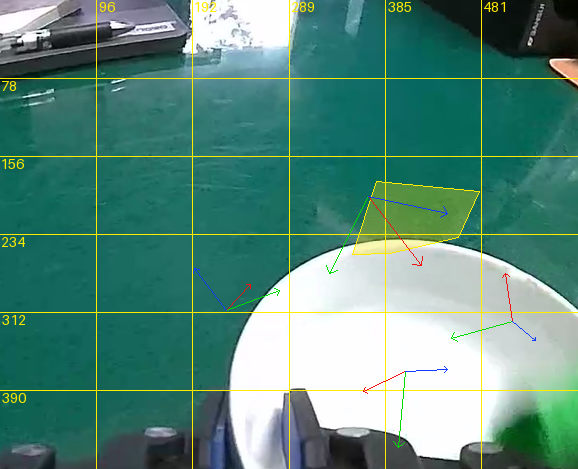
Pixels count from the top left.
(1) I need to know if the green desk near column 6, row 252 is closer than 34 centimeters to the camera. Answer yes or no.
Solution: yes
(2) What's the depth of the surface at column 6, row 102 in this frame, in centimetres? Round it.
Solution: 30
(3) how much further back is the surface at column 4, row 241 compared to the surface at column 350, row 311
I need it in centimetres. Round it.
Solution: 5
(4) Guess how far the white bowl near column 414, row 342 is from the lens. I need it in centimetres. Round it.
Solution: 18
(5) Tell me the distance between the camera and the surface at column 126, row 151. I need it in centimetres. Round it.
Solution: 28
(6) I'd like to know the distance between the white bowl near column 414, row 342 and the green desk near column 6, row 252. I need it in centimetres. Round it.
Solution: 16
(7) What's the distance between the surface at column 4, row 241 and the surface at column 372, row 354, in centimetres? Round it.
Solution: 15
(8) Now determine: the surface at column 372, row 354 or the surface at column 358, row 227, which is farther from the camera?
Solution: surface at column 358, row 227
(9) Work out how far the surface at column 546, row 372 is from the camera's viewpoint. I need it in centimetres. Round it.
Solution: 16
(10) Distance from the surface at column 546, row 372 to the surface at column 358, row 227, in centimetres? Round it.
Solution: 12
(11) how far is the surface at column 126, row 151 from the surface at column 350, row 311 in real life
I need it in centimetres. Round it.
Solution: 16
